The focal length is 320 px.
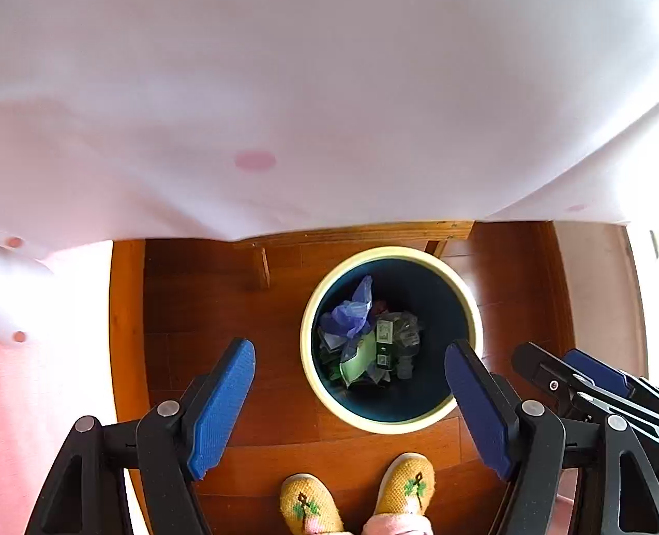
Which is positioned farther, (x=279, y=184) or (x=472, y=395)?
(x=279, y=184)

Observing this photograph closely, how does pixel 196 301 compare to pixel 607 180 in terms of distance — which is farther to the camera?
pixel 196 301

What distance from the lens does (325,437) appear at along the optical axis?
576 millimetres

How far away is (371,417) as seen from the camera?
0.392m

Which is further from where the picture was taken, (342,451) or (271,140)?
(342,451)

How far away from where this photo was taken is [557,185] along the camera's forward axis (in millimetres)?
115

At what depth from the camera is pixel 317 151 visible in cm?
9.6

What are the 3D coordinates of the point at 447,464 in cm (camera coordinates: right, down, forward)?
(25.4, 44.0, 57.3)

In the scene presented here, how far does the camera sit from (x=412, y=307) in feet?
1.802

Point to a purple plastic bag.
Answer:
(352, 314)

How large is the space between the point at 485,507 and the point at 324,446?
45.0cm

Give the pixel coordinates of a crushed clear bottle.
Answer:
(408,329)

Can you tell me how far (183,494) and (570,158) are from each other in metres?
0.159

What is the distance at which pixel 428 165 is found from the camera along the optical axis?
105 mm

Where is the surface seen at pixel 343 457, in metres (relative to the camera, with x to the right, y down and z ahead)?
(0.023, 0.387, 0.567)

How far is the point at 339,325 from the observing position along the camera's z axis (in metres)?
0.517

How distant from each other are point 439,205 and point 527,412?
0.322 ft

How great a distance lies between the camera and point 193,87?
64 millimetres

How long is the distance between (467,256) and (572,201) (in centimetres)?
59.8
